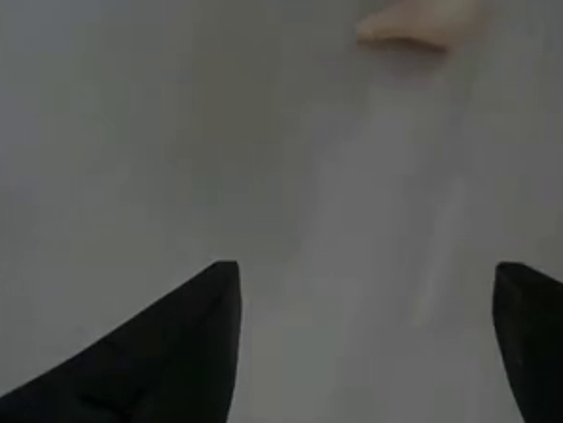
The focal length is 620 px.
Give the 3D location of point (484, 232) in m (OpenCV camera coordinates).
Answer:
(0.099, 0.010, 0.295)

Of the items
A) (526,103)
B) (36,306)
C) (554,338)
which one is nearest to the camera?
(554,338)

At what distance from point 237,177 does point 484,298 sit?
0.411 ft

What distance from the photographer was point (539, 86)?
1.156ft

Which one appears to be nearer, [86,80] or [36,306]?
[36,306]

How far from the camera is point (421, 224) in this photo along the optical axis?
28.9 centimetres

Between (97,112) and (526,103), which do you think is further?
(526,103)

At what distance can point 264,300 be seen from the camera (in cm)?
25.4

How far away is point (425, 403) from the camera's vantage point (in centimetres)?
25.0

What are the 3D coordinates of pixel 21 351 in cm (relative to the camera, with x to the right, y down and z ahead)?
(-9.1, 4.9, 22.3)

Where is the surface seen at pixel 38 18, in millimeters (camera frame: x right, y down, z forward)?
(-113, -90, 288)

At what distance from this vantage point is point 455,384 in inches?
10.10

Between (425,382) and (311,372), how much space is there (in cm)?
4.9

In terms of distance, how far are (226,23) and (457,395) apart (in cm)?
21.0

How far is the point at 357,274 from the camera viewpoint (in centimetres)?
26.9

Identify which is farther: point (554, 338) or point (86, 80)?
point (86, 80)

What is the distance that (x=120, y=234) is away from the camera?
0.252m

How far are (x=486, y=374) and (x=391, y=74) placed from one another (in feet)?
0.528

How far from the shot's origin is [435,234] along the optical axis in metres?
0.288

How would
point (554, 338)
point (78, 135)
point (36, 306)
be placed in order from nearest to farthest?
point (554, 338), point (36, 306), point (78, 135)

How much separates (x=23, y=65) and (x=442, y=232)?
205 millimetres

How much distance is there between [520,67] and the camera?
0.357 meters

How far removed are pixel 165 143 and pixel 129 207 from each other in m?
0.036
